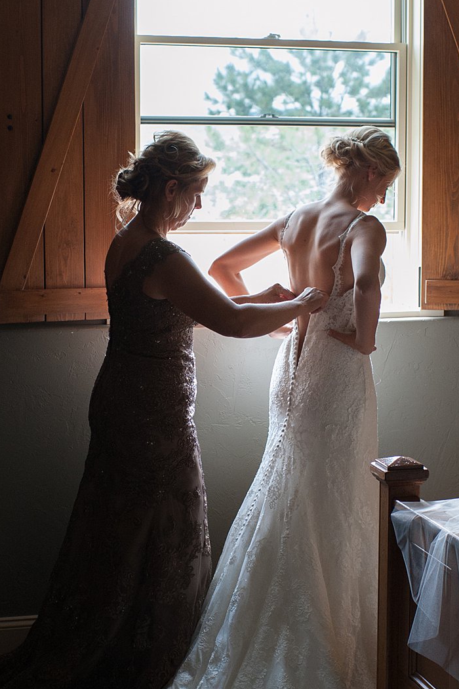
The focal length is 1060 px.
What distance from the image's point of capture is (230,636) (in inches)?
125

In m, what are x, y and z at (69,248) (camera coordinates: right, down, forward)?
(-0.57, -0.35, 3.80)

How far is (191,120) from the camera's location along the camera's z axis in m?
4.06

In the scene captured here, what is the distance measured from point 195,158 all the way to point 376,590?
1473 mm

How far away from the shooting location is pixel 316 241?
3524mm

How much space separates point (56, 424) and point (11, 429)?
0.53 feet

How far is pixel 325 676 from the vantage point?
10.2ft

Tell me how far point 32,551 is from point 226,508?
0.75 m

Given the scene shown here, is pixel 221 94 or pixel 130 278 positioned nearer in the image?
pixel 130 278

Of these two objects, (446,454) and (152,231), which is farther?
(446,454)

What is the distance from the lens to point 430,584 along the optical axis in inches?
105

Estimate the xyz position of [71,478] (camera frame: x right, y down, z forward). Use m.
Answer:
(-0.58, 0.50, 3.92)

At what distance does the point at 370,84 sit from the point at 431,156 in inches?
15.9

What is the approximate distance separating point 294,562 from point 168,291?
916mm

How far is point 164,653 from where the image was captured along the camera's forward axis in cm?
324

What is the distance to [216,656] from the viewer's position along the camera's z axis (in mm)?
3186

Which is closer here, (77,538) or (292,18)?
(77,538)

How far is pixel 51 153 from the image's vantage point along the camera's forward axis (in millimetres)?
3746

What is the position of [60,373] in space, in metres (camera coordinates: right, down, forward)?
(-0.62, 0.11, 3.88)

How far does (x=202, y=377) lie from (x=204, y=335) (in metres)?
0.16

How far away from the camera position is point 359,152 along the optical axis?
353 cm
